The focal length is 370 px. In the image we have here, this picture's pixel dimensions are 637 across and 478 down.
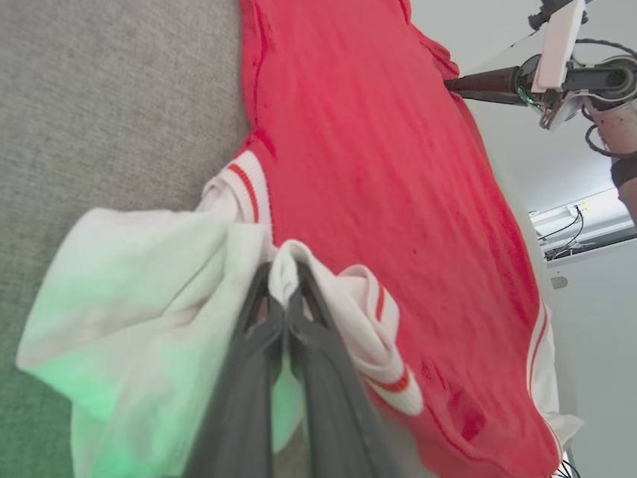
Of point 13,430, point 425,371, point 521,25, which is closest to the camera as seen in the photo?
point 13,430

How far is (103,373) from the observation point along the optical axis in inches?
3.40

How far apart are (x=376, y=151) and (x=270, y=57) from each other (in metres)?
0.082

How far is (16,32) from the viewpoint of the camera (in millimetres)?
89

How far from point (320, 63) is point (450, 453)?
8.25 inches

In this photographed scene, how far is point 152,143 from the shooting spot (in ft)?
0.366

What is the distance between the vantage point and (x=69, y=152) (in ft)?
0.309

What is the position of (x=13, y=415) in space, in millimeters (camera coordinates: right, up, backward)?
(-70, -41, -80)

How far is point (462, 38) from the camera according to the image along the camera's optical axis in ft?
2.181

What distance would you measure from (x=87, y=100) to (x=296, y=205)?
0.083m

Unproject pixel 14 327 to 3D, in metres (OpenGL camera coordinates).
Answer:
(-0.071, -0.021, -0.081)

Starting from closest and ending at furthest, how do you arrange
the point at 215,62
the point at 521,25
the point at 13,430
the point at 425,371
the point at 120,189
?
1. the point at 13,430
2. the point at 120,189
3. the point at 215,62
4. the point at 425,371
5. the point at 521,25

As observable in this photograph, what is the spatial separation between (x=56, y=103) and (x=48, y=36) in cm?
2.1

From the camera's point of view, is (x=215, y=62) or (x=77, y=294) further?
(x=215, y=62)

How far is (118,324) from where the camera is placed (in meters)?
0.091

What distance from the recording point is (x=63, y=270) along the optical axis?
85mm

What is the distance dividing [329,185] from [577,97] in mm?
292

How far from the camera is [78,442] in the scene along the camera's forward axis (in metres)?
0.086

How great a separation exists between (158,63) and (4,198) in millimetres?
65

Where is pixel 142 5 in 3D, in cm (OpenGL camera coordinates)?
(-6.0, 8.0, -11.7)

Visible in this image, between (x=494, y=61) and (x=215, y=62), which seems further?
(x=494, y=61)

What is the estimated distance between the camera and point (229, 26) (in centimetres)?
15.2

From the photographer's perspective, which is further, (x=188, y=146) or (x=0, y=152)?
(x=188, y=146)
